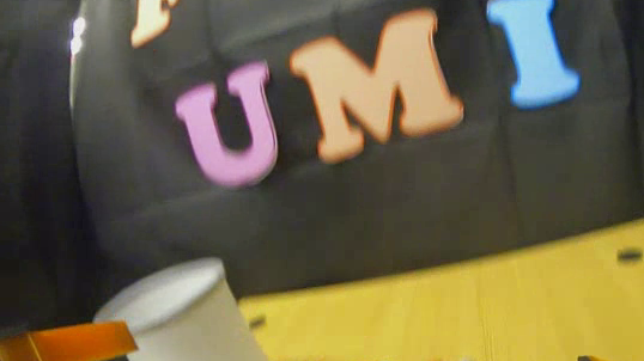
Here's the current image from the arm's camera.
Is the point at 466,75 further away from the camera than the point at 335,206? Write 1 for yes and 0 for no.
0

distance camera the point at 382,1
Answer in mm.
842 millimeters

Give me the range from the camera to the point at 243,46. Answer in mm.
931 millimeters

